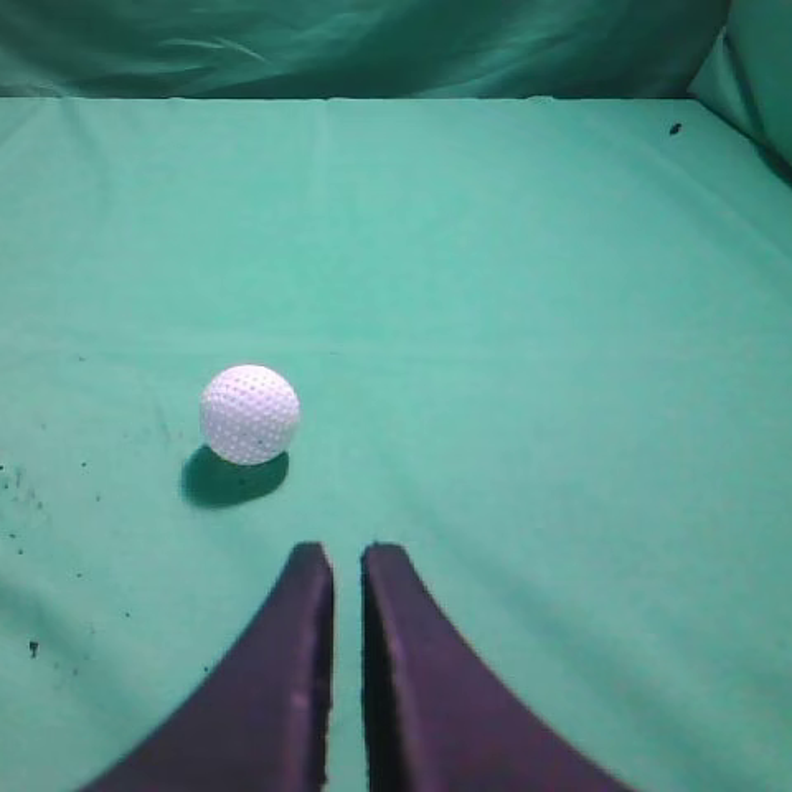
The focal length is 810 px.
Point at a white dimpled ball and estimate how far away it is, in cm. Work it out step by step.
Pixel: (248, 414)
Endpoints: (198, 416), (299, 416)
Size in the image = 299 - 198 = 101 px
Actual size: about 4.0 cm
Distance from the camera = focal length * actual size / size in the image = 810 * 4.0 / 101 = 32.1 cm
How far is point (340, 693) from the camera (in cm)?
25.7
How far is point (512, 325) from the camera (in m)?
0.41
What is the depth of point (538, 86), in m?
0.63
